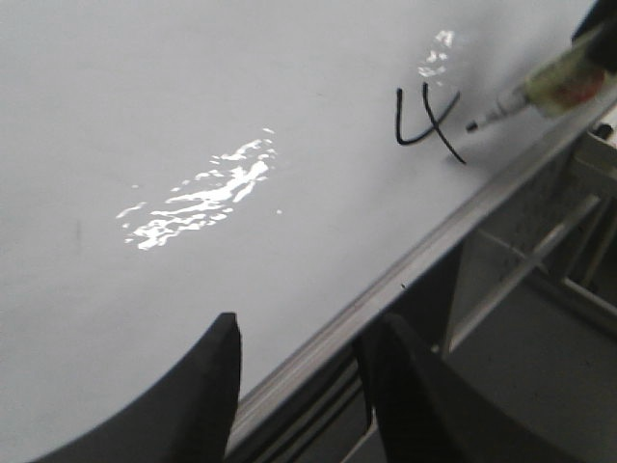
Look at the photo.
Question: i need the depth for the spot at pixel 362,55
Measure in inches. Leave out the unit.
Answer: 11.7

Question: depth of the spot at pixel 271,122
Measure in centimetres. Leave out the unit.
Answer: 27.1

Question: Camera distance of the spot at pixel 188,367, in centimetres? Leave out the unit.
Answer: 8.5

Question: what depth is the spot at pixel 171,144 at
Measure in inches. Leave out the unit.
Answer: 9.7

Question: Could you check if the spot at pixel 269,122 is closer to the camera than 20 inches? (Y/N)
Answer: Y

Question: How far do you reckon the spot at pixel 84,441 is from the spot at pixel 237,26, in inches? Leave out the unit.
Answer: 9.3

